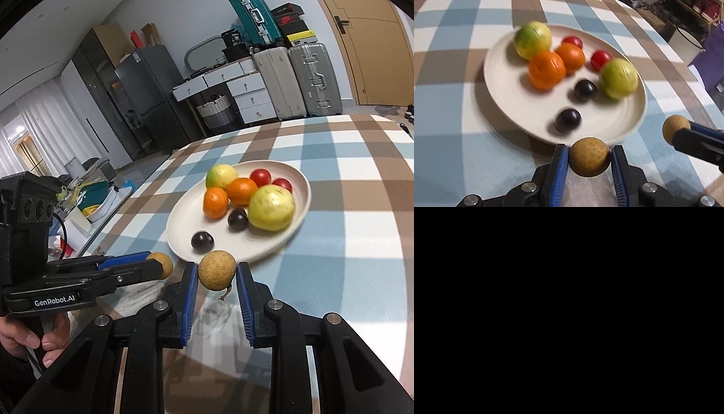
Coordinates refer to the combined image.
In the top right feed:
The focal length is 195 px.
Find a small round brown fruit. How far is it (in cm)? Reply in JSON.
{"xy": [590, 161], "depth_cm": 11.7}
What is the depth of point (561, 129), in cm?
17.7
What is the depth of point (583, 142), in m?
0.124
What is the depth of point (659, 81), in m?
0.330
